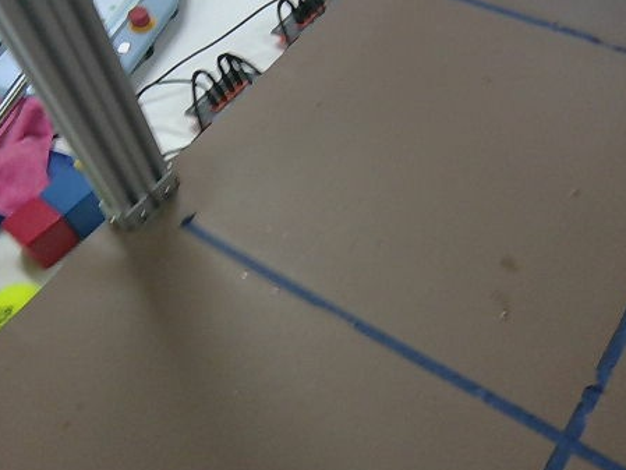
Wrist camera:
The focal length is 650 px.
The distance between the lens and the point at (84, 4) is 42.9 cm.
Of the point at (346, 23) and the point at (594, 204), the camera is closer to the point at (594, 204).
Comparing how far the point at (230, 20) and the point at (272, 137) are from the camera, the nearer is the point at (272, 137).
From where the picture was taken, the point at (198, 202) is about 57.8 cm away.
The camera's distance to the point at (282, 407) comes out to 46.4 cm.
